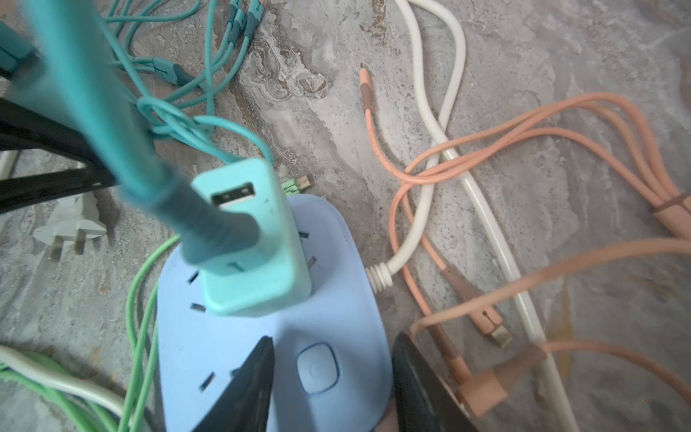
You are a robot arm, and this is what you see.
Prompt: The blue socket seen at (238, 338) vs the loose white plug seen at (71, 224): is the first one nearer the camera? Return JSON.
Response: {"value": true}

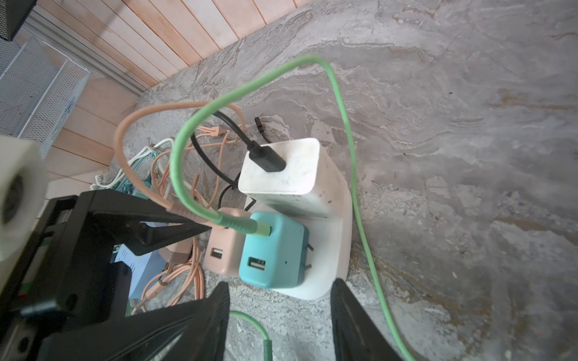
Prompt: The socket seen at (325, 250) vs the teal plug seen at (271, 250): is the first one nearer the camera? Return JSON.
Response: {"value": false}

